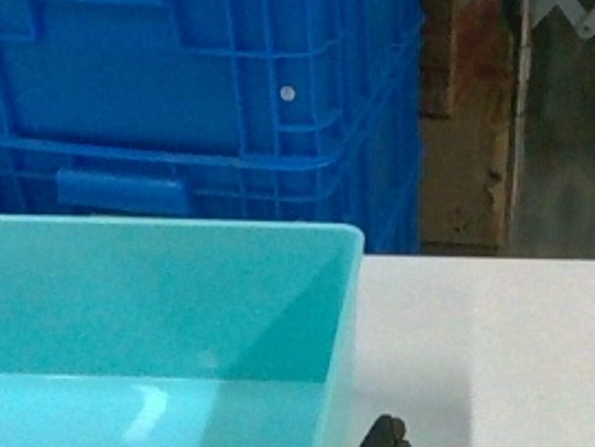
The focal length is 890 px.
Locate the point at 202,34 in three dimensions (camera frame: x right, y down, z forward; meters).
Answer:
(-0.063, -0.131, 0.644)

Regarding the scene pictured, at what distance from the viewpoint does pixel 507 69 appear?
1203mm

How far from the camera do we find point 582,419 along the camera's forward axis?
0.475 m

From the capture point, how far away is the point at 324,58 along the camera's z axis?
648 mm

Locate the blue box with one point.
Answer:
(69,244)

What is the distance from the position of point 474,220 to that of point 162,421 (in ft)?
2.292

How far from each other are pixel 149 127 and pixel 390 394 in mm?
301

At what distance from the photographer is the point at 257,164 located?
26.43 inches

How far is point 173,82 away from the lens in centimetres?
67.0

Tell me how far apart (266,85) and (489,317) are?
0.759 ft

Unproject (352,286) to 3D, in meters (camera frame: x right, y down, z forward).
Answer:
(0.026, 0.030, 0.415)

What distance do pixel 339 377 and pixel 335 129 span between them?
1.128ft

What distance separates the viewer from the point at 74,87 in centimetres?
69.6

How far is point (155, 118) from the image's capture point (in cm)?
68.9

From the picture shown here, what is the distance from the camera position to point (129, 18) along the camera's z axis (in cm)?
65.4
